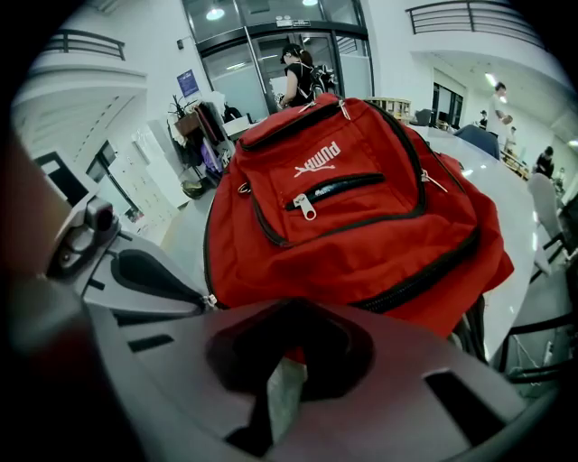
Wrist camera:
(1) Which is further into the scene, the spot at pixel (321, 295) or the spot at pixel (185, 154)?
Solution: the spot at pixel (185, 154)
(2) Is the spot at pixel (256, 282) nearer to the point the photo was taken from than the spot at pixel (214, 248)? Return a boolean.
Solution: true
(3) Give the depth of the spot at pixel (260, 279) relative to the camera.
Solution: ~10 centimeters
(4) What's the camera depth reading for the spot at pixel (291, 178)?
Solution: ~18 centimeters
